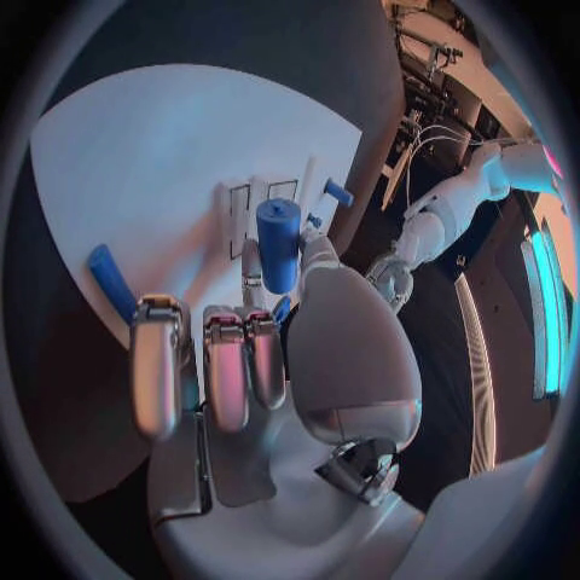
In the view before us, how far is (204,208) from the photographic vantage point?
10.7 centimetres

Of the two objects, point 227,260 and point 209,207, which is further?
point 227,260

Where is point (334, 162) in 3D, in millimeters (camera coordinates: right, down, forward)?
(71, -154, 213)

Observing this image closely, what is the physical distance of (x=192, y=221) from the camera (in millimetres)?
104

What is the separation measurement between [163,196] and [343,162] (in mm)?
270

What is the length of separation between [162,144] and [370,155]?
17.28 inches

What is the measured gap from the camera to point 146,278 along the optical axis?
0.091 m

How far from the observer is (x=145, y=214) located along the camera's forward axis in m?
0.073

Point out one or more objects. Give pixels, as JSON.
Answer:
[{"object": "loose blue peg", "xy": [111, 278]}]

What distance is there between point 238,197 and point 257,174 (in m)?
0.028

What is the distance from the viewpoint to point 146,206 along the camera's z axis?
72 mm

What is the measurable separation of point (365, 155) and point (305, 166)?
0.813 feet

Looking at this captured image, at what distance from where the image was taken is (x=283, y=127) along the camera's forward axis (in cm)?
11.8

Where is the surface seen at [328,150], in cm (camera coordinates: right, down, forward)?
(5.5, -14.9, 18.5)

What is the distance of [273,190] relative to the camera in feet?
0.432

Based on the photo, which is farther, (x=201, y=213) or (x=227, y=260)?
(x=227, y=260)

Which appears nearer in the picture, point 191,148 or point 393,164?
point 191,148

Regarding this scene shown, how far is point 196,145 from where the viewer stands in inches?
3.06
